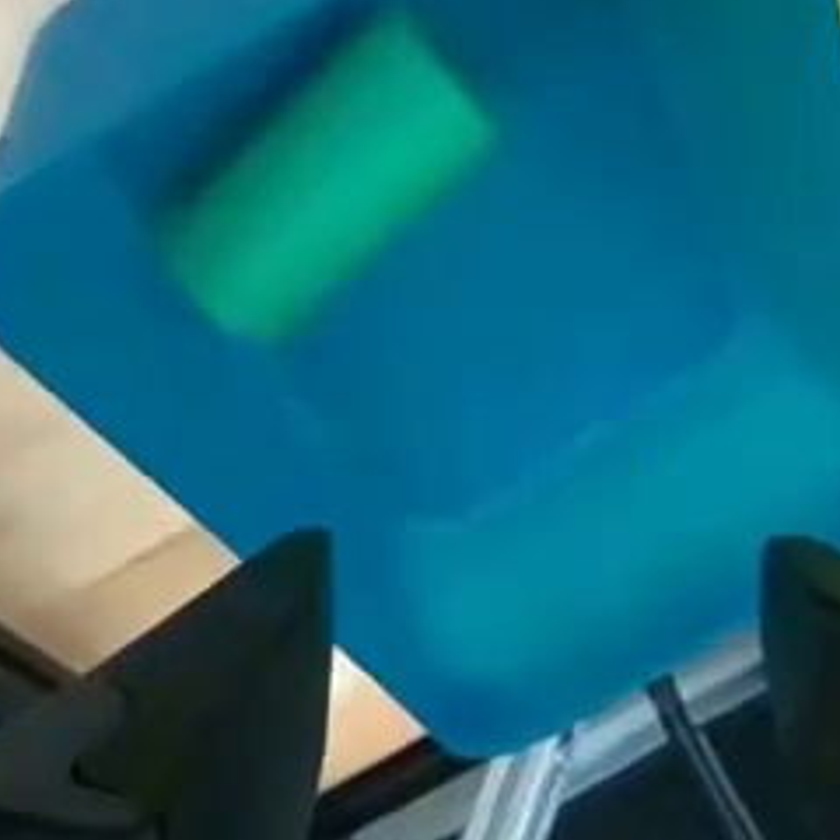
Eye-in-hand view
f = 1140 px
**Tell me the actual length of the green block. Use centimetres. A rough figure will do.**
6

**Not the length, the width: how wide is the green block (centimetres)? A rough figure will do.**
3

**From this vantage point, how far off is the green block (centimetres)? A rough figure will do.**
19

